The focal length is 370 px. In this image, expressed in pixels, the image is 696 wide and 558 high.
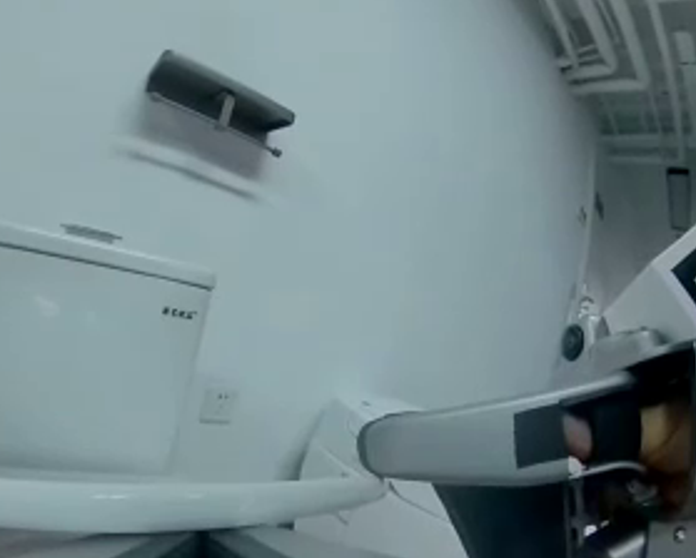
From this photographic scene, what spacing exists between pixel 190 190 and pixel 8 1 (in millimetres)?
505

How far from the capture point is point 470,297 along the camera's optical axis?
59.67 inches

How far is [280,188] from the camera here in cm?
85.1

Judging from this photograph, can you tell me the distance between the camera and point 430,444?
0.470ft

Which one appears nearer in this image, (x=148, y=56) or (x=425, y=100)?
(x=148, y=56)

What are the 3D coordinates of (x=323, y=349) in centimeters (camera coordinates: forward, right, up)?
(98.4, -6.0, -18.3)

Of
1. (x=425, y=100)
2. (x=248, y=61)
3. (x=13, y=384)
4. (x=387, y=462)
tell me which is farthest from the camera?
(x=425, y=100)

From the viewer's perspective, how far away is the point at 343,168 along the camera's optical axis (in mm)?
985

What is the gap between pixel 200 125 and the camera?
2.305ft

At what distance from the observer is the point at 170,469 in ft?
1.466

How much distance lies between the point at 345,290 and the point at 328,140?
0.379m

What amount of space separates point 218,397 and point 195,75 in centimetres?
65.8

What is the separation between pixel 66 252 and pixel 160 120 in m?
0.411

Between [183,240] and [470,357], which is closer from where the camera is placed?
[183,240]

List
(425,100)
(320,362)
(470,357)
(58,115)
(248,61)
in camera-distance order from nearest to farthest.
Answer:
1. (58,115)
2. (248,61)
3. (320,362)
4. (425,100)
5. (470,357)

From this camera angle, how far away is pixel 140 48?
0.602 meters

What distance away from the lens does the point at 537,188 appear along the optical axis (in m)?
1.957

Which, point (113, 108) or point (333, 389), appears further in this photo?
point (333, 389)

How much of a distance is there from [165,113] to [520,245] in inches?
64.33

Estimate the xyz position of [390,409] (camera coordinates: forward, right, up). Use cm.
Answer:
(89.6, 11.0, -30.3)

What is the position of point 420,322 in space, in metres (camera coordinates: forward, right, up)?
(1.287, 0.237, -0.138)

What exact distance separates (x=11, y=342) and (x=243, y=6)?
0.844 m

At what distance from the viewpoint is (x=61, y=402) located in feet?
1.098
